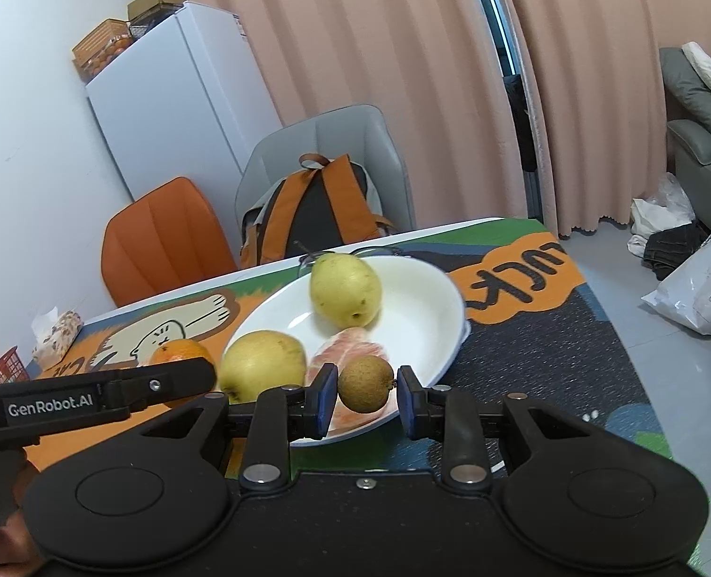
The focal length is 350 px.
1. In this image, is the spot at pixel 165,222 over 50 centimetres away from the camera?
yes
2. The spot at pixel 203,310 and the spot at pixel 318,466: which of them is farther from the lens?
the spot at pixel 203,310
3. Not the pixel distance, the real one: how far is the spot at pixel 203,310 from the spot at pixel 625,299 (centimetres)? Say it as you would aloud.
one hundred thirty-nine centimetres
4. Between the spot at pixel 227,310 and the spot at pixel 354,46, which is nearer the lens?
the spot at pixel 227,310
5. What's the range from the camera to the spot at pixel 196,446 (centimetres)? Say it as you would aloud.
six centimetres
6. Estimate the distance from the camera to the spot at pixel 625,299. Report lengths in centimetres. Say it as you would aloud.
one hundred six centimetres
